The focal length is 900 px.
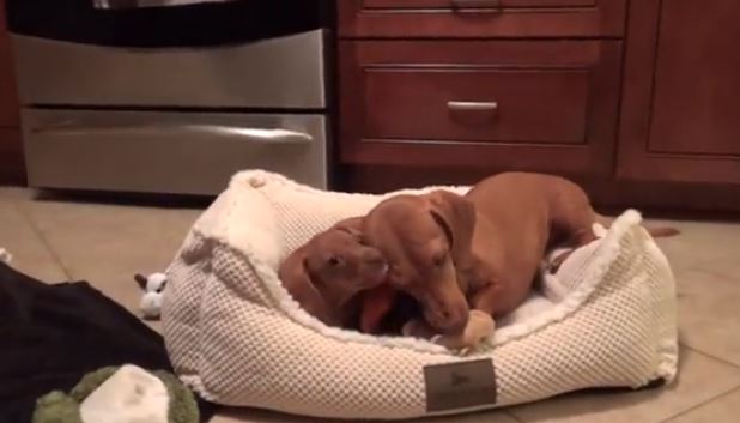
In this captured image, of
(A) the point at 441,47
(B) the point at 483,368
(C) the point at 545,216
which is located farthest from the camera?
(A) the point at 441,47

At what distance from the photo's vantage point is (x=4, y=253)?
1491 millimetres

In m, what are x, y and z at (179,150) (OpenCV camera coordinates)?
(-0.43, -0.14, 2.01)

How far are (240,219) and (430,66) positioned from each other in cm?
81

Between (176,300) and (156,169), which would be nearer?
(176,300)

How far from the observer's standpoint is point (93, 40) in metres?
2.01

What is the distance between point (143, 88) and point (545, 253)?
1.06 metres

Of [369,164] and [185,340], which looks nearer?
[185,340]

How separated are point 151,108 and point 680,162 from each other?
3.78 ft

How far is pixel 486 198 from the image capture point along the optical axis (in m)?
1.30

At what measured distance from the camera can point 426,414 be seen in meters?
1.06

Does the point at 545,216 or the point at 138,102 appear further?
the point at 138,102

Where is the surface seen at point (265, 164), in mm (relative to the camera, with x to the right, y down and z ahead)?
(-230, -102, 1975)

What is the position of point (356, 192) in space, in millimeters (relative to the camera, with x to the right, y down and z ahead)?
(-32, -44, 2086)

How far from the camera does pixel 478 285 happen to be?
1.16 meters

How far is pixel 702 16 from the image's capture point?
5.73 feet

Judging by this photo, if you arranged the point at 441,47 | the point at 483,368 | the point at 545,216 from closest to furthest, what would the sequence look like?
1. the point at 483,368
2. the point at 545,216
3. the point at 441,47

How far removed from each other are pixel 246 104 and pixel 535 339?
1062mm

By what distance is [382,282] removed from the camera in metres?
1.07

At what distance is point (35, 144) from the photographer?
211 centimetres

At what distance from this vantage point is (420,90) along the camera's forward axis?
1906mm

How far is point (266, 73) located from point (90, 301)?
0.75 metres

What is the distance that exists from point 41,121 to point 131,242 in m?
0.48
